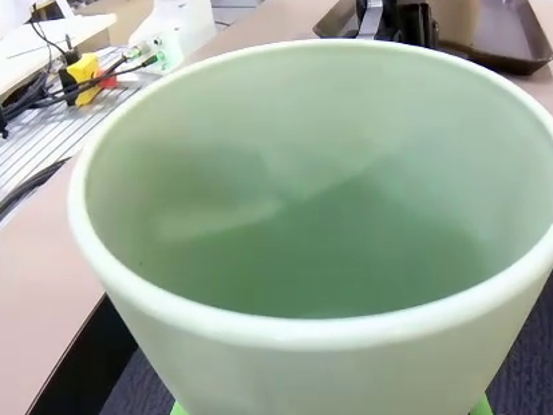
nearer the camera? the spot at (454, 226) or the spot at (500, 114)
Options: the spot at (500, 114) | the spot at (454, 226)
the spot at (500, 114)
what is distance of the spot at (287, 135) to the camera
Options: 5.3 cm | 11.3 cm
11.3 cm
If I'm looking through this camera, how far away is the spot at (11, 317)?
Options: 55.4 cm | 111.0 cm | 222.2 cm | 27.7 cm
27.7 cm
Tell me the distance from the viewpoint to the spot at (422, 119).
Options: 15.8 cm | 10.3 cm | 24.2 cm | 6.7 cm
10.3 cm
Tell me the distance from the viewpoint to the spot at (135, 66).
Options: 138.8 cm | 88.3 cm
88.3 cm
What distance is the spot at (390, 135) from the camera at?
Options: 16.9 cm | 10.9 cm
10.9 cm
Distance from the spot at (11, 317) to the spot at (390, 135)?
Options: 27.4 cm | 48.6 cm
27.4 cm
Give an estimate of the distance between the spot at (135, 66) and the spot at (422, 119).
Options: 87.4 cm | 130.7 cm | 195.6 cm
87.4 cm
